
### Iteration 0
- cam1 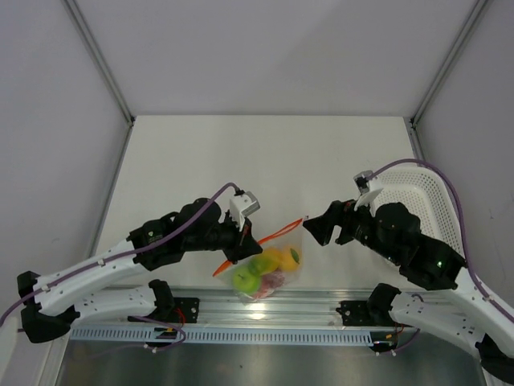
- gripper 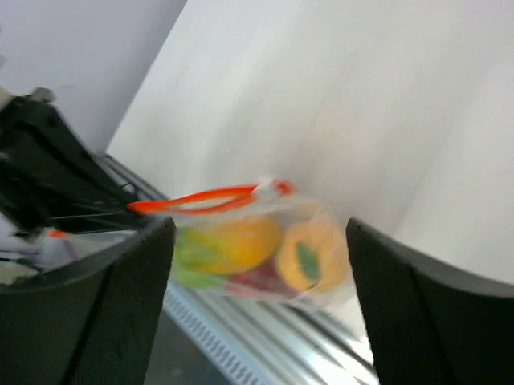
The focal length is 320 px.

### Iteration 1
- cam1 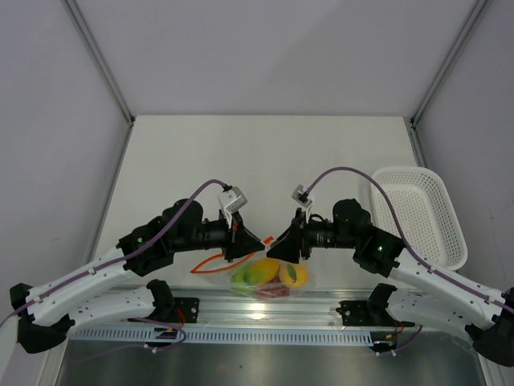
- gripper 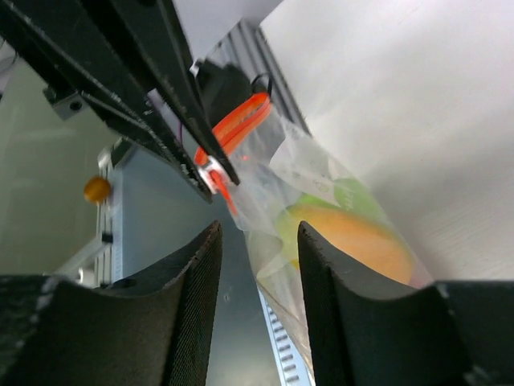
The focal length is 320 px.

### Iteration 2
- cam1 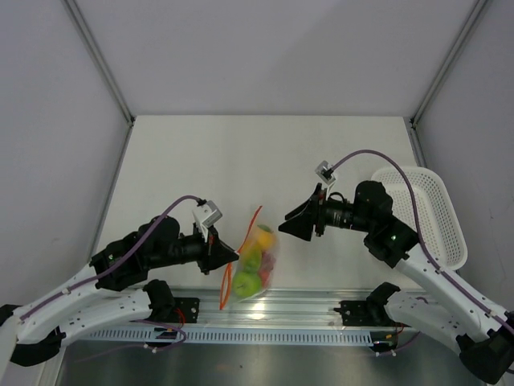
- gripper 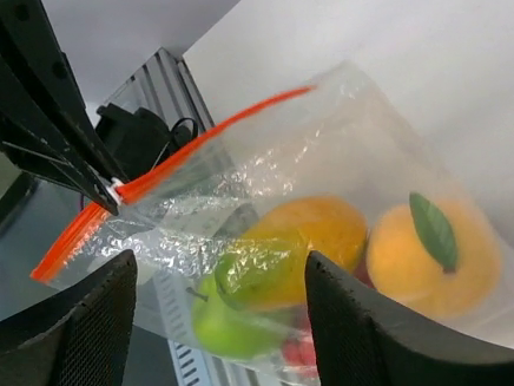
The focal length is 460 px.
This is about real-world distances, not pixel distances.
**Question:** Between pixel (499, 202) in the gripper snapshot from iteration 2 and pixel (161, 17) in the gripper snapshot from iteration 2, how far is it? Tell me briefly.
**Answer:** Around 54.5 cm, point to point.

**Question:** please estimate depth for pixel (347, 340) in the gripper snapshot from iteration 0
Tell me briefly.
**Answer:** It's about 37.6 cm away.

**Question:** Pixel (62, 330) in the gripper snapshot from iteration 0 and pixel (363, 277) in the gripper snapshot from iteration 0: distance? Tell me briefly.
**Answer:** Estimated: 9.4 cm.

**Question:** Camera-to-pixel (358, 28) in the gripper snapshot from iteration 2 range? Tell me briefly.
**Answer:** About 50.3 cm from the camera.

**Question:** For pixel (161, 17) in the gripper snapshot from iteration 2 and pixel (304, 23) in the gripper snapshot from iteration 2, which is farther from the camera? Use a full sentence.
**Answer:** Pixel (161, 17) in the gripper snapshot from iteration 2 is further away.

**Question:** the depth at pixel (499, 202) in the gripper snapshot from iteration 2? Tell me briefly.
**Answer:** I'd say 36.0 cm.

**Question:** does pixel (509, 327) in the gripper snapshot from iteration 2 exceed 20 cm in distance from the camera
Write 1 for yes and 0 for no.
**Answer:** 1

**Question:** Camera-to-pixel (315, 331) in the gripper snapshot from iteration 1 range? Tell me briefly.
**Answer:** The depth is 10.2 cm.

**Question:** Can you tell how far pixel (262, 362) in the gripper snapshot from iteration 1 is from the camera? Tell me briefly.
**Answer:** I'd estimate 39.3 cm.

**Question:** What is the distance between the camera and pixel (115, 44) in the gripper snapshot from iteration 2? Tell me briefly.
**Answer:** Looks like 72.1 cm.

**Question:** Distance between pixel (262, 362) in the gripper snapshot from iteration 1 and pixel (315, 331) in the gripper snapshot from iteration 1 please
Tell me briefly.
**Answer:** It comes to 33.6 cm.

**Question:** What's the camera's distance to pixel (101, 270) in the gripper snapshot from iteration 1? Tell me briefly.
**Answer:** Maybe 73.1 cm.

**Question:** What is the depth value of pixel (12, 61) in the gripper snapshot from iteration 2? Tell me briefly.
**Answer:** Close to 22.9 cm.

